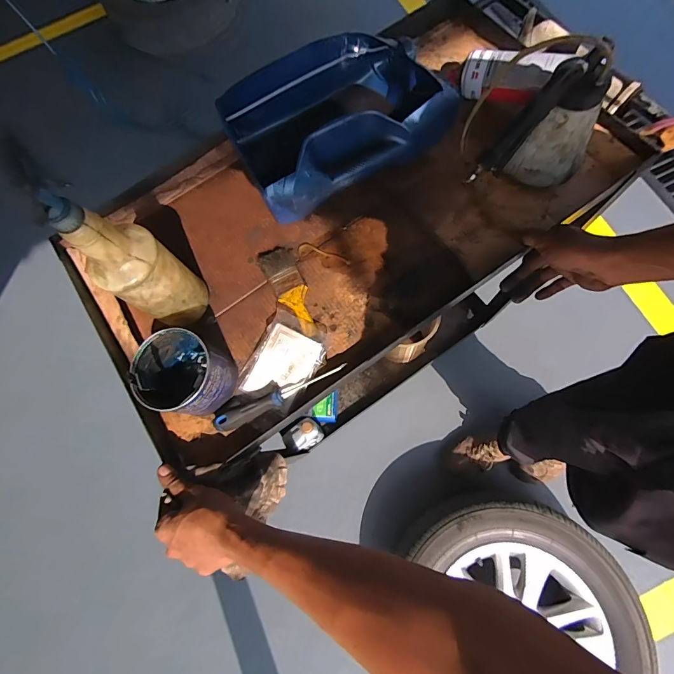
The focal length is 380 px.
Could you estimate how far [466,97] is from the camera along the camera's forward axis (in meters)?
0.622

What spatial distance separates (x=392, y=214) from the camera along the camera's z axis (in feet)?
1.949

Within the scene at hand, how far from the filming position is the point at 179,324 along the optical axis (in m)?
0.559

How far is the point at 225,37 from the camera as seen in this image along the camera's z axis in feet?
6.289

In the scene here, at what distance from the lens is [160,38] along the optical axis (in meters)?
1.845

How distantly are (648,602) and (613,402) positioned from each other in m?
0.952

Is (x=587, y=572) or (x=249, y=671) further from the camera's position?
(x=249, y=671)

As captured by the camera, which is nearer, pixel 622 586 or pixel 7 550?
pixel 622 586

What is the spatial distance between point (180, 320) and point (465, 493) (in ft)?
3.300

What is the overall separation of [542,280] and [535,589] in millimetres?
855

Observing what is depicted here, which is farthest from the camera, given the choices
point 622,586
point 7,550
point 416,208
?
point 7,550

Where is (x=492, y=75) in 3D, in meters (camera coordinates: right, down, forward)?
(0.238, -0.400, 0.578)

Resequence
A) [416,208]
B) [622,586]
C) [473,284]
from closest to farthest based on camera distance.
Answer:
[473,284], [416,208], [622,586]

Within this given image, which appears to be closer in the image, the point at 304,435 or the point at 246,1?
the point at 304,435

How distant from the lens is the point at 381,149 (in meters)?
0.545

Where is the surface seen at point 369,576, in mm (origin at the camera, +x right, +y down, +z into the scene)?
(27, 195, 307)

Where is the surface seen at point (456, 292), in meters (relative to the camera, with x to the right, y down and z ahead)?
(0.170, -0.063, 0.535)

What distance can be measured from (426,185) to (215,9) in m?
1.954

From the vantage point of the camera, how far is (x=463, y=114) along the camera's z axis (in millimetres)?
630

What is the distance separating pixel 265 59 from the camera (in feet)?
6.581

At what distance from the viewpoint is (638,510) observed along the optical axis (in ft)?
1.787

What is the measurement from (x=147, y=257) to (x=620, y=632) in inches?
50.18

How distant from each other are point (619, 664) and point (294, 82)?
1.394 m
